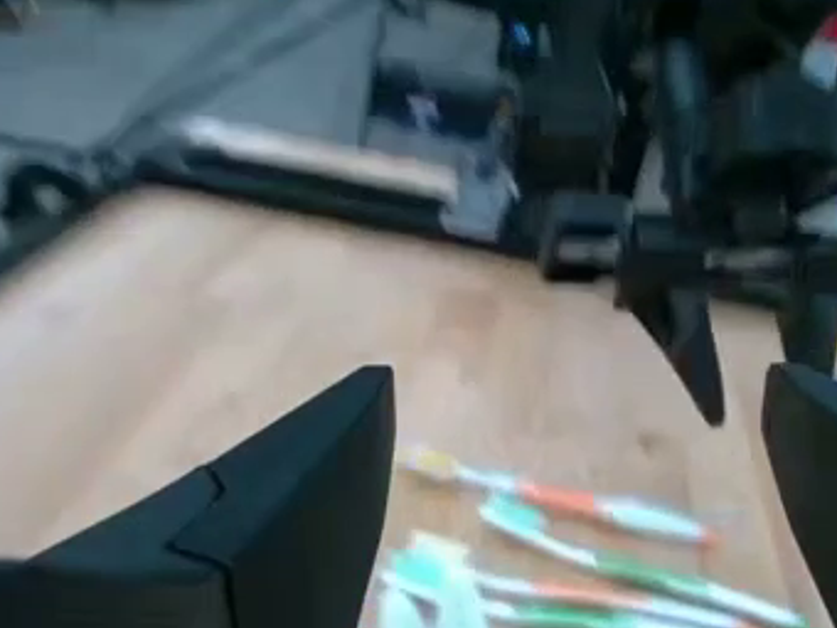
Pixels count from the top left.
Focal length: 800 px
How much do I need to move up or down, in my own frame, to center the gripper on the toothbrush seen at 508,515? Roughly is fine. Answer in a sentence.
For the arm to point straight at the toothbrush seen at 508,515, its up/down shift in the gripper's own frame is 231 mm down.
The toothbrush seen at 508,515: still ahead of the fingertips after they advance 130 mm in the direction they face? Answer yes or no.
Yes.
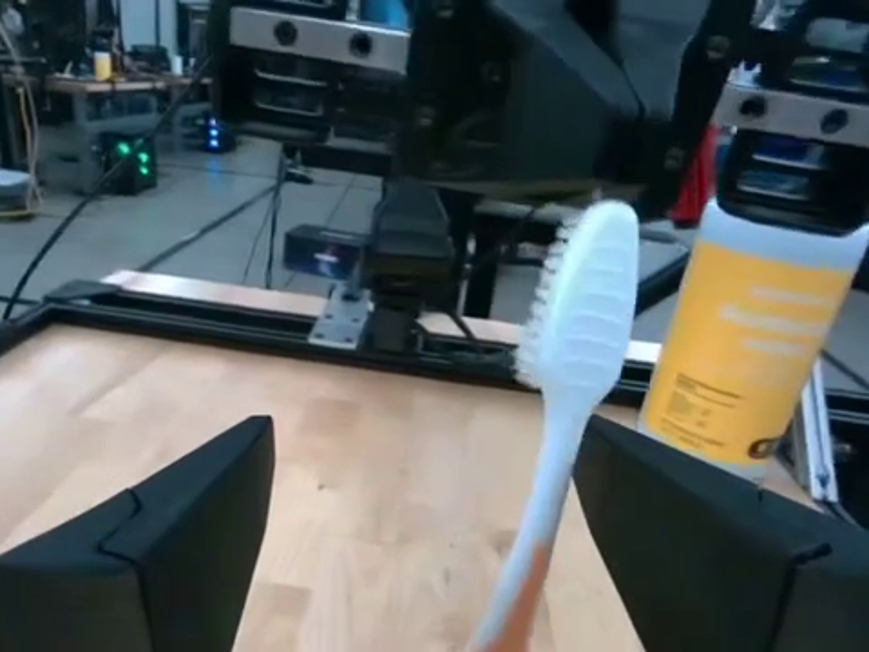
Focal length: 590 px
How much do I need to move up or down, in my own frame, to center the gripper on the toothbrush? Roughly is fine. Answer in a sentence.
For the arm to point straight at the toothbrush, its up/down shift in the gripper's own frame is 25 mm up.
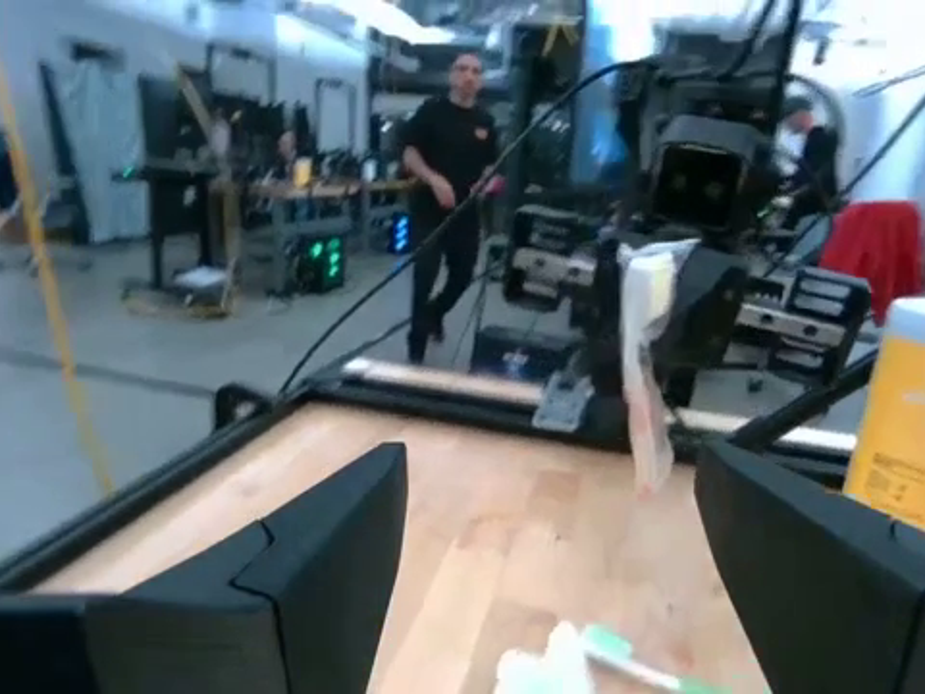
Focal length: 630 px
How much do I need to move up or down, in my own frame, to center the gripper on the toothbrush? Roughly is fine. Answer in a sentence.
For the arm to point straight at the toothbrush, its up/down shift in the gripper's own frame is 261 mm down.
